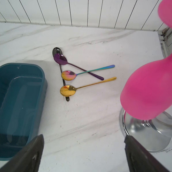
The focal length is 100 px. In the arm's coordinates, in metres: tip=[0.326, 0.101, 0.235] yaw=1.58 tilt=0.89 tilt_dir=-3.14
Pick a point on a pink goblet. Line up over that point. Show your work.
Pink goblet: at (151, 89)
Where the gripper would land: (83, 135)
Offset right in the image ≈ 0.099 m
Offset up in the image ≈ 0.062 m
Image right, in the arm's axes = (cos(yaw), sin(yaw)) = (cos(1.58), sin(1.58)) = (-0.009, 1.000)
Image up, in the arm's axes = (-sin(yaw), cos(yaw)) = (-1.000, -0.009)
Move = offset right × image right + offset up × image up = 0.099 × (-0.009, 1.000) + 0.062 × (-1.000, -0.009) = (-0.063, 0.098) m
Target = tip + move = (0.326, 0.101) + (-0.063, 0.098) = (0.263, 0.199) m
Length of the move = √((-0.063)² + 0.098²) = 0.117 m
Lined up to begin with (within 0.02 m)? 0.117 ≥ 0.02, so no
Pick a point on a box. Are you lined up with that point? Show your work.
Box: at (9, 104)
Where the gripper would land: (83, 135)
Offset right in the image ≈ -0.250 m
Offset up in the image ≈ 0.088 m
Image right, in the arm's axes = (cos(yaw), sin(yaw)) = (cos(1.58), sin(1.58)) = (-0.009, 1.000)
Image up, in the arm's axes = (-sin(yaw), cos(yaw)) = (-1.000, -0.009)
Move = offset right × image right + offset up × image up = -0.250 × (-0.009, 1.000) + 0.088 × (-1.000, -0.009) = (-0.086, -0.251) m
Target = tip + move = (0.326, 0.101) + (-0.086, -0.251) = (0.240, -0.150) m
Length of the move = √((-0.086)² + (-0.251)²) = 0.265 m
Lined up (within 0.02 m)? 0.265 ≥ 0.02, so no
